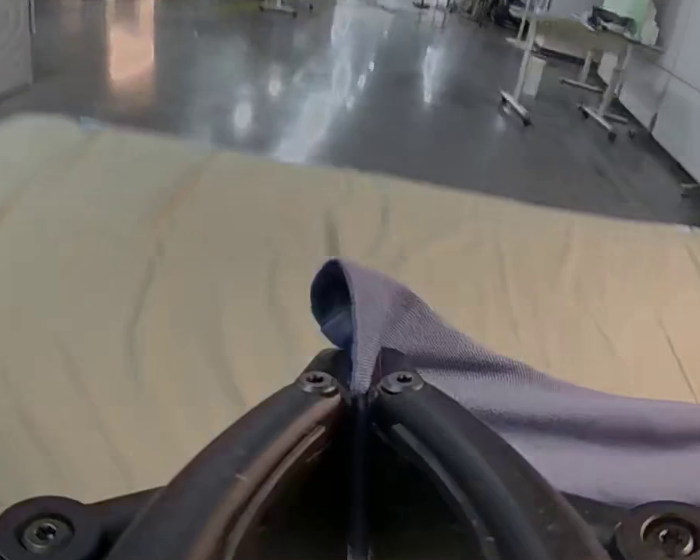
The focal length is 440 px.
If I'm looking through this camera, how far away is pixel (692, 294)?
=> Roughly 66.8 cm
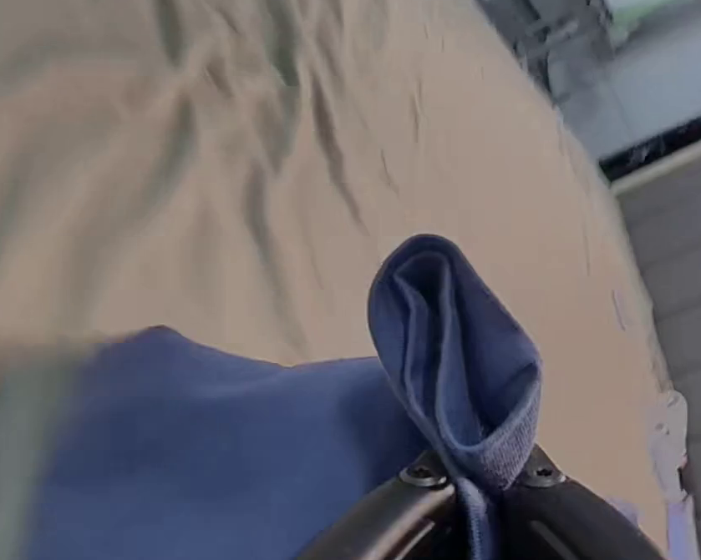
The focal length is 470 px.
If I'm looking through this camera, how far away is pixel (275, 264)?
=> Roughly 24.8 cm
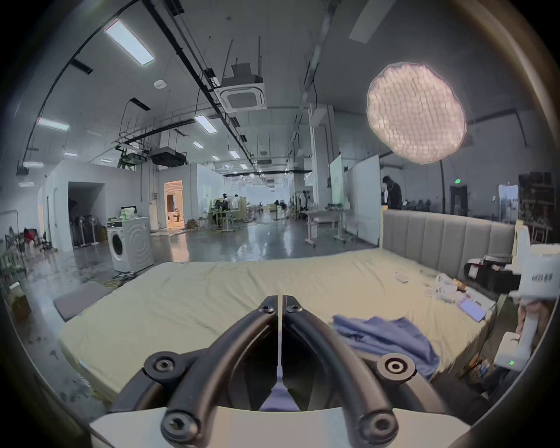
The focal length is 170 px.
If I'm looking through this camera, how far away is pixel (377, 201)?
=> Roughly 277.4 cm
